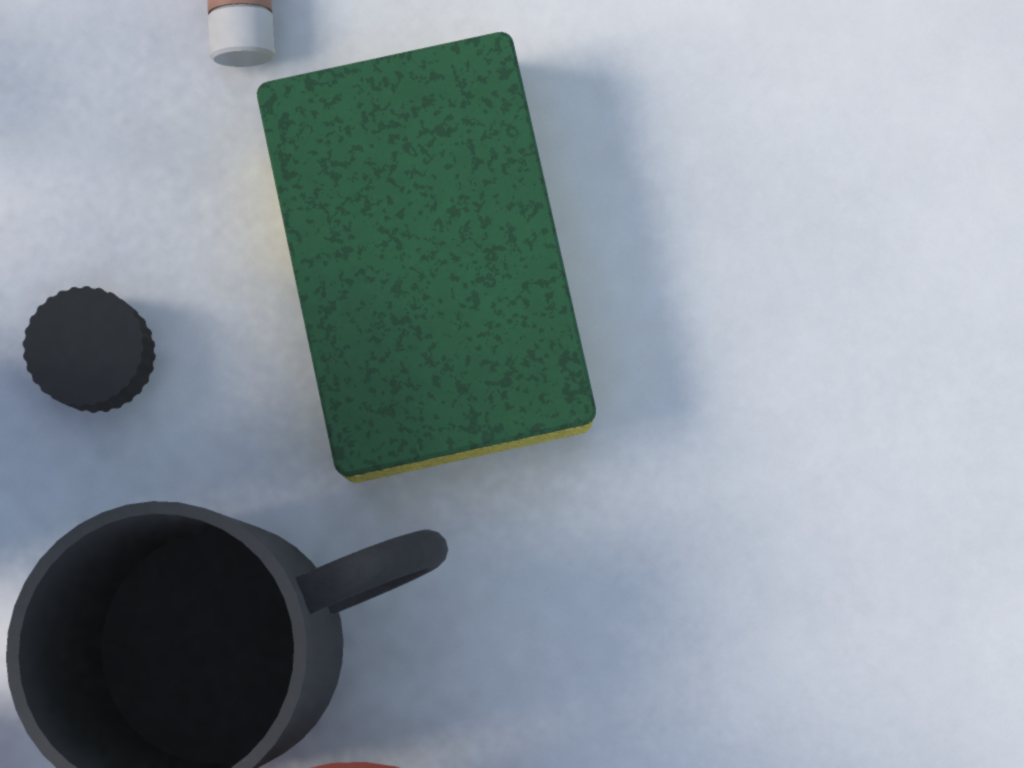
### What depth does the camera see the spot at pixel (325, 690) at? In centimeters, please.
approx. 54 centimetres

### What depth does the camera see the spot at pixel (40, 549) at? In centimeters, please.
approx. 58 centimetres

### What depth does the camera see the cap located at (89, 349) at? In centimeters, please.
approx. 57 centimetres

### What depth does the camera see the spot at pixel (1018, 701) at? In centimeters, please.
approx. 57 centimetres

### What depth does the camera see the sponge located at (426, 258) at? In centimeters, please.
approx. 56 centimetres

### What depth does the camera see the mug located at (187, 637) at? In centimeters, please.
approx. 57 centimetres

